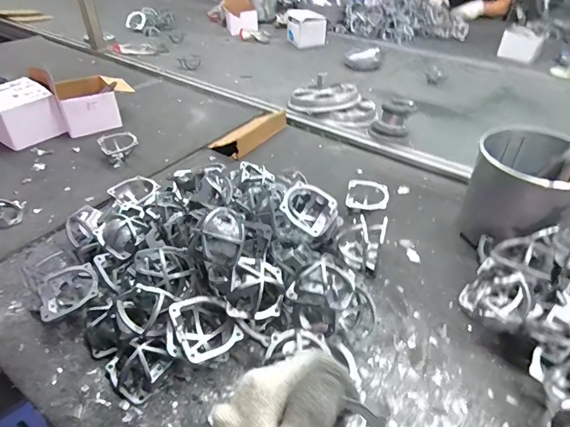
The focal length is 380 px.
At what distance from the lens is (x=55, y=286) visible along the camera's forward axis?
584 mm

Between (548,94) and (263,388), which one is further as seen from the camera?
(548,94)

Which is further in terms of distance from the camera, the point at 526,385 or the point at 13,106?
the point at 13,106

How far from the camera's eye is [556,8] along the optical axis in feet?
6.908

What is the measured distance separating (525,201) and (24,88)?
1081 millimetres

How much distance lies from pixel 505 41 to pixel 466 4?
0.762 meters

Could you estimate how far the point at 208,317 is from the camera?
538 mm

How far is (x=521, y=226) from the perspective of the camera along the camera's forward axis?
2.072ft

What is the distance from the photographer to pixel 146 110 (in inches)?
42.41

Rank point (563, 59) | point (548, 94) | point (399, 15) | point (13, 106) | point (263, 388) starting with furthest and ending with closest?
point (399, 15) → point (563, 59) → point (548, 94) → point (13, 106) → point (263, 388)

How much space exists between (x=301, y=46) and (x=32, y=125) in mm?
1119

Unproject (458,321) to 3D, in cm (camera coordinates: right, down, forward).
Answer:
(26.3, 16.3, 57.9)

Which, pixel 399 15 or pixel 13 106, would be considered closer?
pixel 13 106

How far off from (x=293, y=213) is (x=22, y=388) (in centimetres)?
43.4

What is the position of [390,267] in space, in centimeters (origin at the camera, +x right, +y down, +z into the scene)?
(18.3, 9.4, 66.3)

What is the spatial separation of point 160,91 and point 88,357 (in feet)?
2.996

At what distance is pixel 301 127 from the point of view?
1.058m

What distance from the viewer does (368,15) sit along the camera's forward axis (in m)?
1.828

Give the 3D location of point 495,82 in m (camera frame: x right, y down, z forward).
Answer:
(0.732, -0.457, 1.334)

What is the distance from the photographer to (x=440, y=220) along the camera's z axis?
764 mm

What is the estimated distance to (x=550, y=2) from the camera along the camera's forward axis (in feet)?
6.863

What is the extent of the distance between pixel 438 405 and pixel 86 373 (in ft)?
1.467

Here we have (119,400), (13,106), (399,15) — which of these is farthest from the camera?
(399,15)
